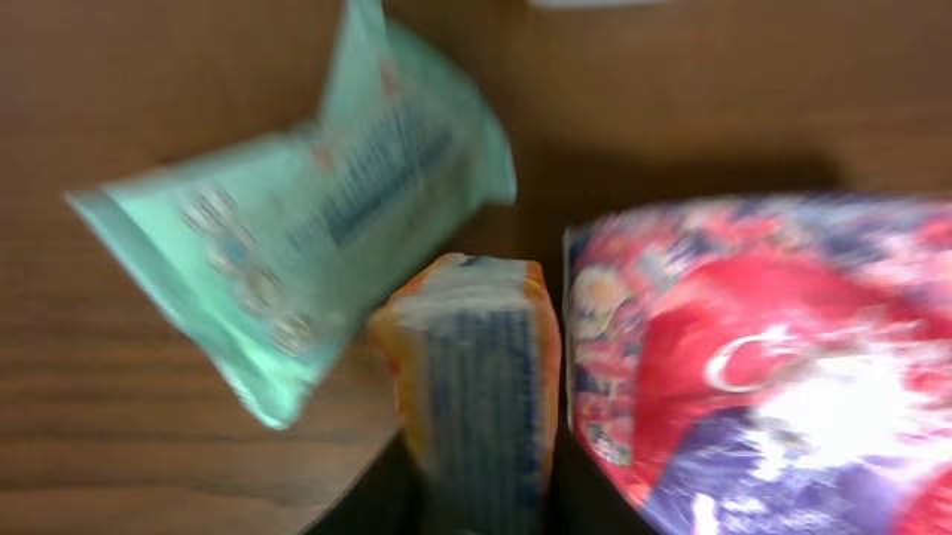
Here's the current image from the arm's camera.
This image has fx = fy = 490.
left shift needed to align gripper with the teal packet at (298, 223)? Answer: yep
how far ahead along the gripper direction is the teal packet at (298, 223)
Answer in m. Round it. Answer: 0.06 metres
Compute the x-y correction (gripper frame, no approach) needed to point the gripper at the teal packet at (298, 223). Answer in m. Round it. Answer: left: 0.05 metres; up: 0.02 metres
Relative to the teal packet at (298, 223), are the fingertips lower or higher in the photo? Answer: lower
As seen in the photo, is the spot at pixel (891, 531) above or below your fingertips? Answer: below
